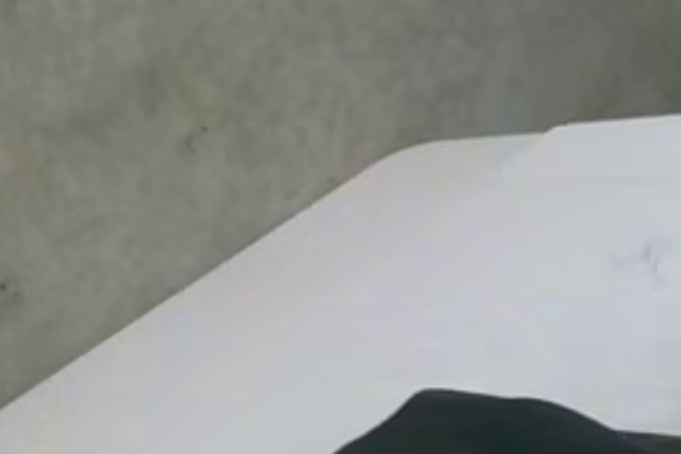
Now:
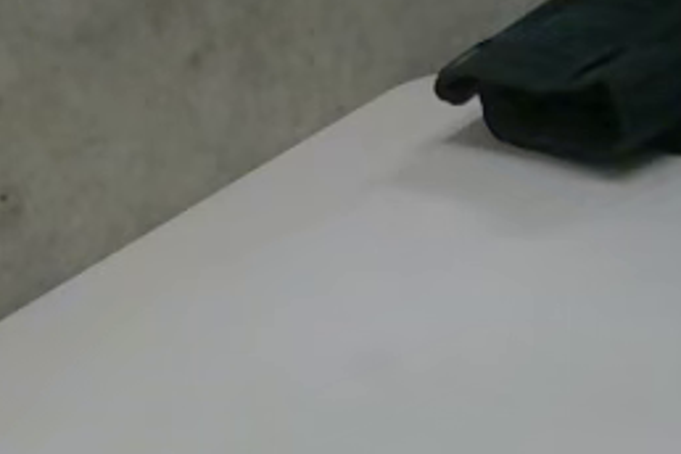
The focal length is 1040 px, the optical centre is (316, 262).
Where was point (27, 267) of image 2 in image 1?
[27, 354]
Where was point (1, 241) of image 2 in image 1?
[0, 329]
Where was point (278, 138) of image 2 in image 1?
[272, 213]
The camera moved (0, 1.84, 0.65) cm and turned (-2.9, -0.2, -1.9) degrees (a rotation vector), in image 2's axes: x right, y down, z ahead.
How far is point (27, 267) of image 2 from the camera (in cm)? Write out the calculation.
Match in image 1: (27, 354)
Lens distortion: small
With the camera's turn undone = (27, 354) rotated by (2.9, 0.2, 1.9) degrees = (30, 292)
Disparity in y = 292 − 267 = 25 px
Pixels from centre = 292 − 262 = 30 px
Depth = (focal length × move down − pixels from centre × move ahead) ÷ disparity = (1040 × 1.84 − 30 × 0.65) ÷ 25 = (1913.6 − 19.5) ÷ 25 = 1894.1 ÷ 25 = 75.8 cm
